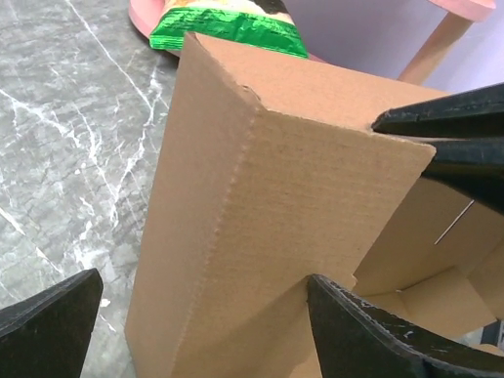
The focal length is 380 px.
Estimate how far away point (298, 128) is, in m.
0.11
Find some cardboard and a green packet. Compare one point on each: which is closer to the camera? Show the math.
Cardboard: at (278, 188), depth ≈ 12.1 cm
Green packet: at (261, 23), depth ≈ 42.7 cm
Comparison: 12.1 < 42.7
Answer: cardboard
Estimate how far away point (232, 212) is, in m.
0.12
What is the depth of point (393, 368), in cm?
7.7
